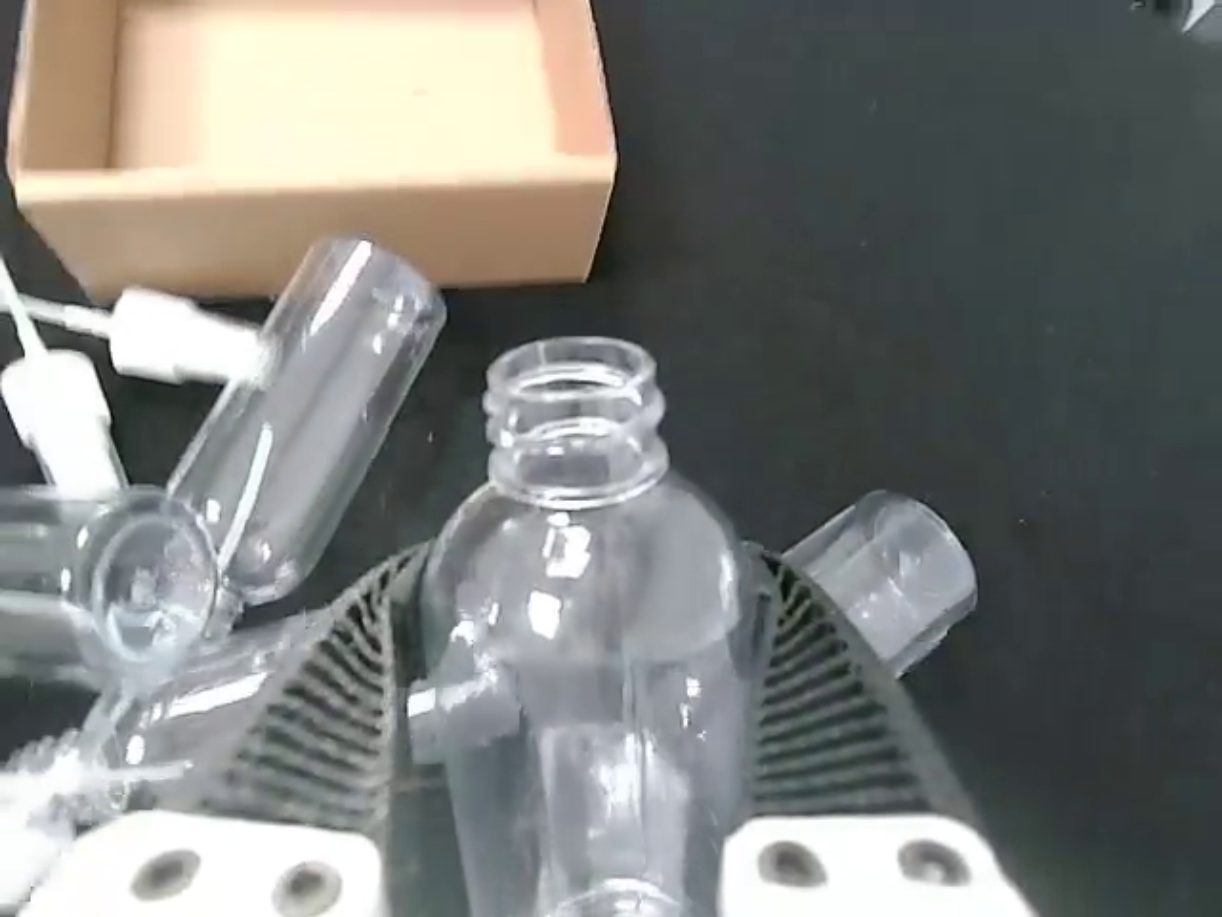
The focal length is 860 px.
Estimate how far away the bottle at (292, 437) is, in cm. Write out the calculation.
Real size ≈ 9.3 cm
Endpoints: (220, 556), (402, 260)
Size in pixels = √((402 − 220)² + (556 − 260)²) = 347 px
Depth = focal length × real size ÷ size in pixels = 860 × 9.3 ÷ 347 = 23.0 cm
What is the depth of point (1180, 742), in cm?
24.5
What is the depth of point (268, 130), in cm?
30.1
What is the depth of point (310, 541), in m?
0.23
